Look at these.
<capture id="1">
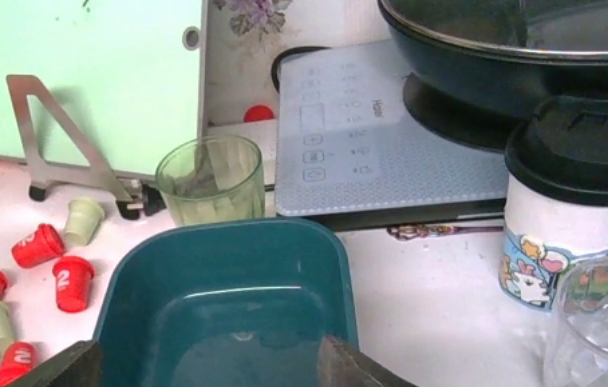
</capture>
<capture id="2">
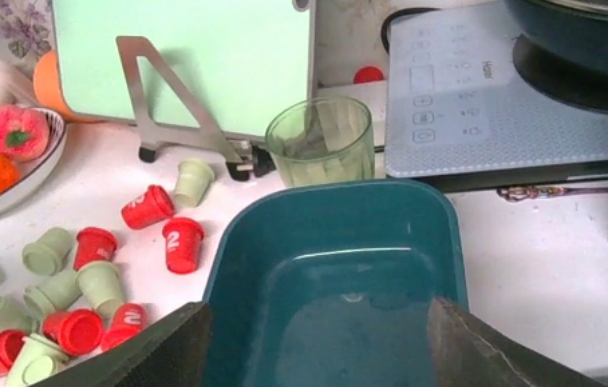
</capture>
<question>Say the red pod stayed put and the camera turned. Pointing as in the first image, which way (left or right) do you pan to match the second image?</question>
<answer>left</answer>
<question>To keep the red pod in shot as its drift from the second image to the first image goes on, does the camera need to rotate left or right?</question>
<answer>left</answer>
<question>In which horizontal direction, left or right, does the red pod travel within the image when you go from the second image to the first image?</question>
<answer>left</answer>
